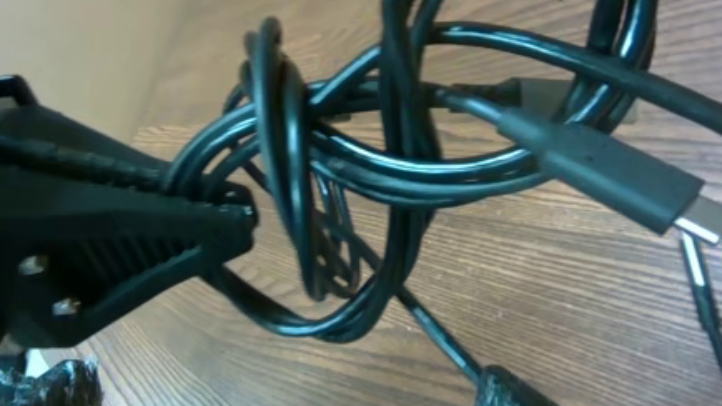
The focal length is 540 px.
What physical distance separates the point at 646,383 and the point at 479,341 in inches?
3.60

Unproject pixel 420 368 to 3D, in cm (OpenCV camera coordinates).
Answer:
(3.8, 11.0, 36.7)

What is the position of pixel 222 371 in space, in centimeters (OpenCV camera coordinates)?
(-13.2, 16.0, 50.1)

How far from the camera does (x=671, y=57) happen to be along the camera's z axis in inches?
13.22

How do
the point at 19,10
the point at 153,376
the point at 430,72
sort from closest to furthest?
the point at 430,72, the point at 153,376, the point at 19,10

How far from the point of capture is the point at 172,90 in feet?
2.843

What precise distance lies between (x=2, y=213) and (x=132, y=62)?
0.925 m

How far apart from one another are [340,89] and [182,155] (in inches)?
2.05

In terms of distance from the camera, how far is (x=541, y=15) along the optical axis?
0.410m

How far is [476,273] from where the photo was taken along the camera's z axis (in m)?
0.365

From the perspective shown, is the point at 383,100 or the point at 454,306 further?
the point at 454,306

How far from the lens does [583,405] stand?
296 millimetres

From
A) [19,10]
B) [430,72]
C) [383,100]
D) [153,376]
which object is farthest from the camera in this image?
[19,10]

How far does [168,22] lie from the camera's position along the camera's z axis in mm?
986

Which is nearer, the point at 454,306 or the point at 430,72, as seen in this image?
the point at 454,306

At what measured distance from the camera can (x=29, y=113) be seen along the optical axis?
15.3 centimetres

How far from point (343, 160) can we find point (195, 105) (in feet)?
2.333

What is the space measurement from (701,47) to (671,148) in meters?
0.063

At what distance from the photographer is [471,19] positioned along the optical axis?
0.468 m

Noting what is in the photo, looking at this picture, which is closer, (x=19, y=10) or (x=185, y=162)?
(x=185, y=162)

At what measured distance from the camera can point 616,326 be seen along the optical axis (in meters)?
0.300

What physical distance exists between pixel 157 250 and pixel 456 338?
24.1cm

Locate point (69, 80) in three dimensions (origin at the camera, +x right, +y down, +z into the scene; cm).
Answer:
(-50.9, -21.4, 87.9)
